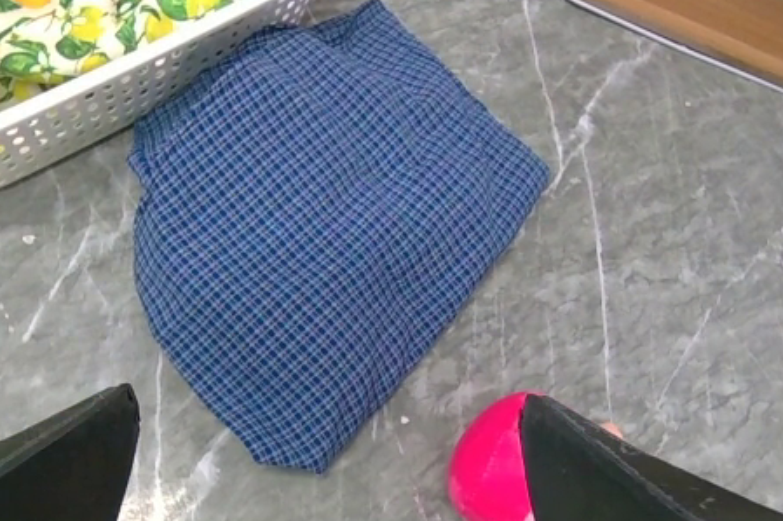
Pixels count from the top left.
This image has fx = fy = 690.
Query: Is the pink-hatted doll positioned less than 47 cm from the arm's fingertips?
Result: Yes.
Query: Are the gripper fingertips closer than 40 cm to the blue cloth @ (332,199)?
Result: Yes.
